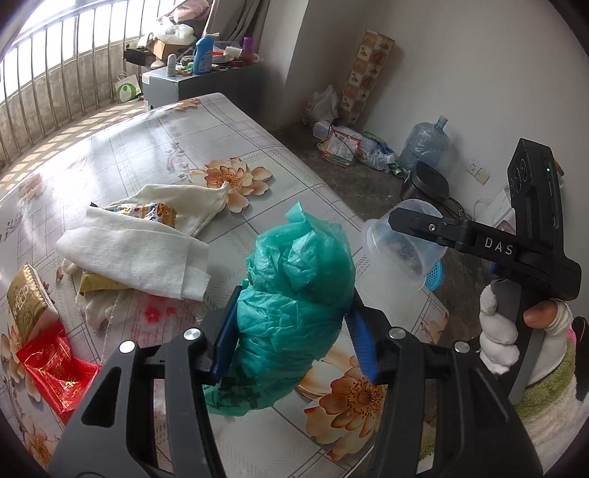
pixel (214,384) distance from lens (centimetres) ... 6.2
more distant of pixel (211,407) / pixel (258,71) ... pixel (258,71)
estimated depth of pixel (382,395) (centimetres) ... 15.6
